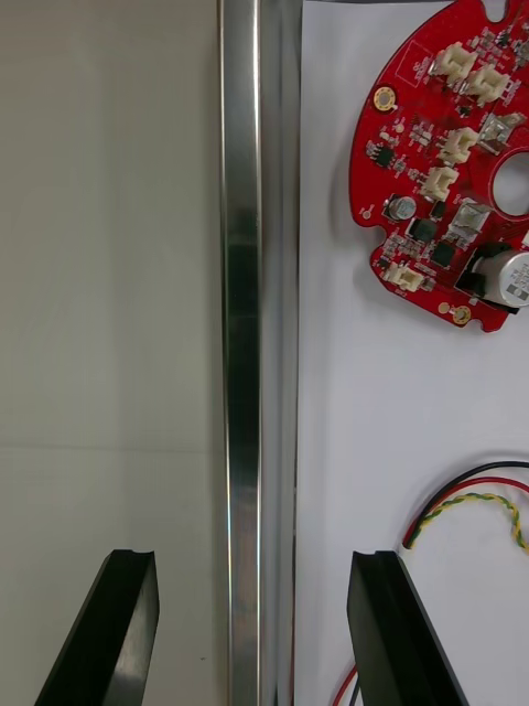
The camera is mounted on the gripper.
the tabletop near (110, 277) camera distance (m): 0.153
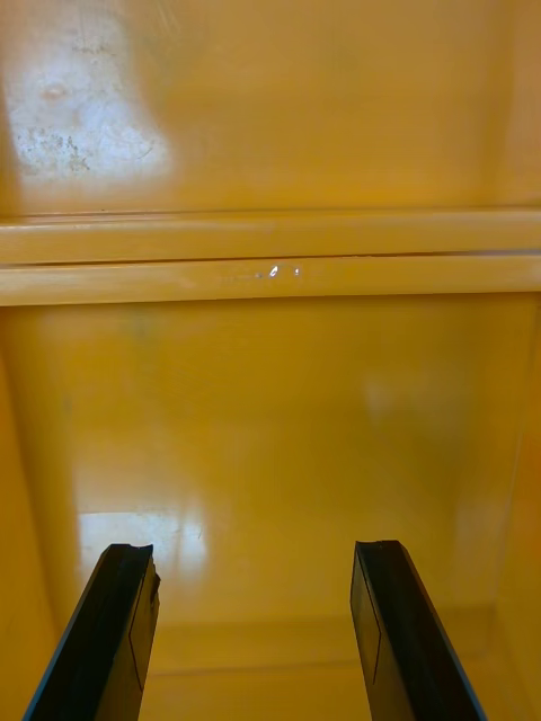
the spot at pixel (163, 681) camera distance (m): 0.309
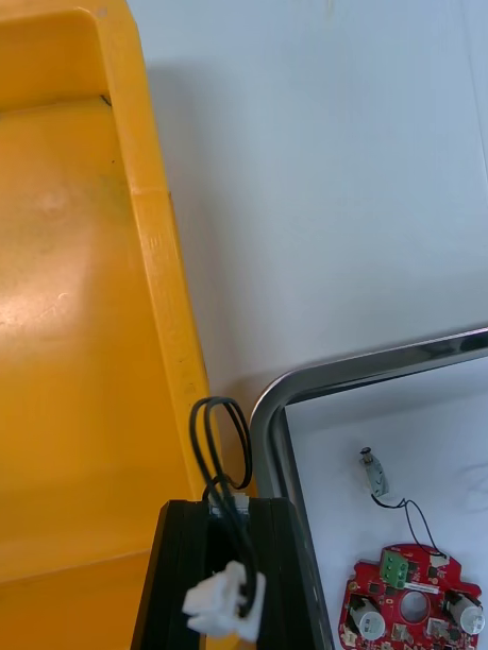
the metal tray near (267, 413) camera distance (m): 0.225
